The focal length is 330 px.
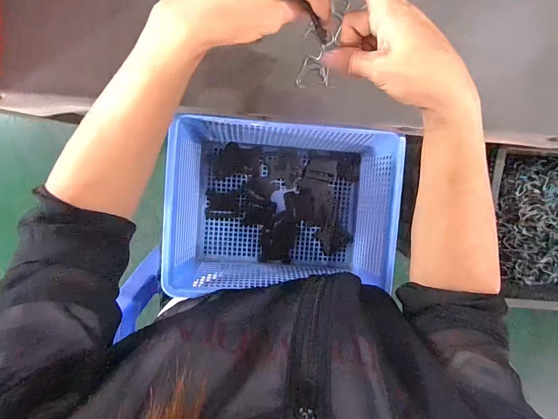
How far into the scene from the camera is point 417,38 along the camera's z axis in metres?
0.235

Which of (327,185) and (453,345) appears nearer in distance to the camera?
(453,345)

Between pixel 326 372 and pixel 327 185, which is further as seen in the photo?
pixel 327 185

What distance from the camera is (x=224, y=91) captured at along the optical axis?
1.251ft

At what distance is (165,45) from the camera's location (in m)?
0.242

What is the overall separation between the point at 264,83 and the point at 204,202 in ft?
0.706

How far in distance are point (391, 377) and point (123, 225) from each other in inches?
10.30

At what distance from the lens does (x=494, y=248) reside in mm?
306

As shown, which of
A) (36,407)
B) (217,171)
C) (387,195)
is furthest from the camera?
(217,171)

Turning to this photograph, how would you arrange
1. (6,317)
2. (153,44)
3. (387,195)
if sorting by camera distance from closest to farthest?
(6,317) → (153,44) → (387,195)

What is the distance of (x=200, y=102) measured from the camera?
0.376 metres

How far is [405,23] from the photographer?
0.235 m

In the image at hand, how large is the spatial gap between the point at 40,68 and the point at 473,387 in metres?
0.525

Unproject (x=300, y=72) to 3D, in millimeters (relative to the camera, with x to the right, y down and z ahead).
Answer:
(25, -158, 383)

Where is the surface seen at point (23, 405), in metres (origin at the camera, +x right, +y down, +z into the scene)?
(-0.140, 0.107, 0.181)

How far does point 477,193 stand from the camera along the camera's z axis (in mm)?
284

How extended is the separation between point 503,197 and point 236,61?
0.486 meters

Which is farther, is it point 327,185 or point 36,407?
point 327,185

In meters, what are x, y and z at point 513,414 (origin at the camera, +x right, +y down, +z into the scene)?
(0.164, 0.143, 0.231)

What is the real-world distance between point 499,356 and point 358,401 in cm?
13.5

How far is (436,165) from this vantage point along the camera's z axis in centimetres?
28.0

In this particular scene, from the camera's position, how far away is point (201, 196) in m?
0.514

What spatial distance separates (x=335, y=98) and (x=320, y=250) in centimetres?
24.6
